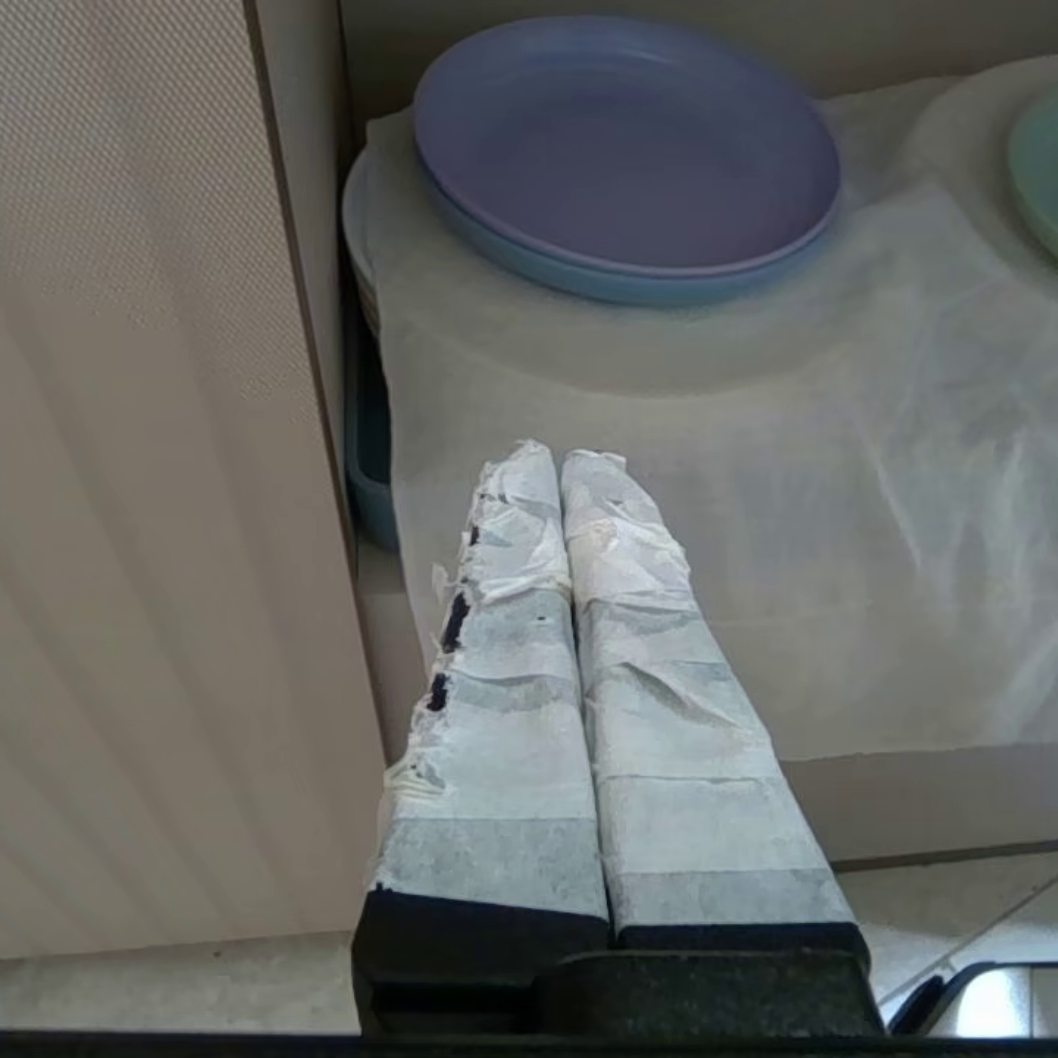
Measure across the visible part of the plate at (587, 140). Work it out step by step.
Real size ≈ 19.3 cm
Edges: (415, 117), (839, 175)
Size in pixels = sqrt((839 - 415)^2 + (175 - 117)^2) = 428 px
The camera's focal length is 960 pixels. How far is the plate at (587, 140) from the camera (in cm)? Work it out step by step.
Depth = focal length * real size / size in pixels = 960 * 19.3 / 428 = 43.3 cm
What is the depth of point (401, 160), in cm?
42.4
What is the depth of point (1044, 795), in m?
0.63
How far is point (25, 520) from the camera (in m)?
0.30
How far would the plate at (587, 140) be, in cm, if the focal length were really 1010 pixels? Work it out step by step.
Depth = focal length * real size / size in pixels = 1010 * 19.3 / 428 = 45.5 cm
